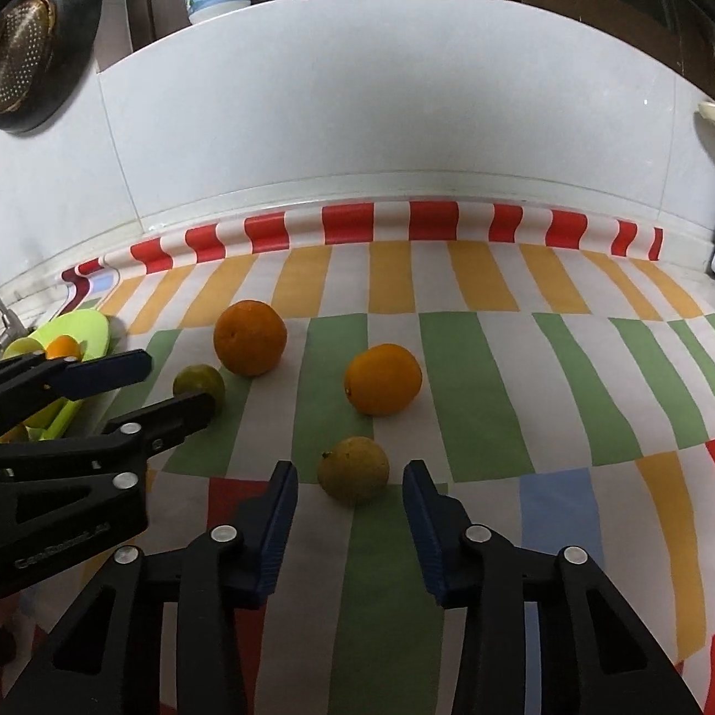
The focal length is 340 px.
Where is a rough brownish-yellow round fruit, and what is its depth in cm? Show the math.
Position in the image: (352, 472)
Edge pixels: (325, 491), (383, 451)
Apparent span = sqrt((383 - 325)^2 + (491 - 451)^2) = 70 px
Real span ≈ 2.7 cm
Distance = focal length * real span / apparent span = 340 * 2.7 / 70 = 13.1 cm
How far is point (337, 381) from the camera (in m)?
0.18
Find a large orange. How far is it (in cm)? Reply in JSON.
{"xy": [248, 331], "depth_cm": 16.6}
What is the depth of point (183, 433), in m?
0.12
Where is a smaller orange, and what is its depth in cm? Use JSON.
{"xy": [65, 346], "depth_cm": 19.3}
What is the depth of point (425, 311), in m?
0.21
